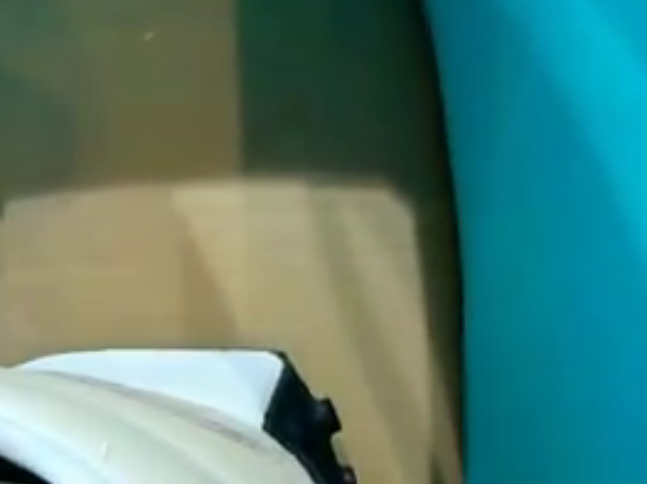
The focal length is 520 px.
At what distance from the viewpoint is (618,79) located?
0.276ft

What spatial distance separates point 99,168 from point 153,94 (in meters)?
0.030

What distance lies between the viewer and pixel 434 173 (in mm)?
168

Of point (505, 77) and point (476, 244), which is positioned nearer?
point (505, 77)

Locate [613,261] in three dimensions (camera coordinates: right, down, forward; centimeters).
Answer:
(5.5, 0.1, 8.9)

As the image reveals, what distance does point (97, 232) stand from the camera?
0.486ft

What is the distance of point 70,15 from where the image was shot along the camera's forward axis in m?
0.163

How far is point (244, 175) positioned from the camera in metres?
0.158

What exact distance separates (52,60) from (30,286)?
3.19 inches

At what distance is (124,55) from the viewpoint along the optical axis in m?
0.162

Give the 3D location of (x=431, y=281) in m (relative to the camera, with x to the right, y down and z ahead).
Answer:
(0.034, 0.012, 0.160)

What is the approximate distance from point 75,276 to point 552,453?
5.50 inches

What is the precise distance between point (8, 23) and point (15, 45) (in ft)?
0.043

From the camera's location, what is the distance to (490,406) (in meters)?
0.137

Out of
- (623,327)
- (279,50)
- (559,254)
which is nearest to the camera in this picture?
(623,327)

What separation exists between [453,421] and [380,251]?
0.058 m

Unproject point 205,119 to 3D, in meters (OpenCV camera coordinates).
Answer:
(-0.036, -0.040, 0.160)

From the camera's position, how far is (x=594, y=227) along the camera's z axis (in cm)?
9.5

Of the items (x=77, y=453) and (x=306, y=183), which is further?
(x=306, y=183)

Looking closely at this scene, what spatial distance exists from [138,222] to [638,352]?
0.442ft

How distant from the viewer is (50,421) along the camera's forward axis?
0.058 m

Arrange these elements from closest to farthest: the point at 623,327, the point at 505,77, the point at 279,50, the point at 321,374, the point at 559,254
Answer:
the point at 623,327, the point at 559,254, the point at 505,77, the point at 321,374, the point at 279,50
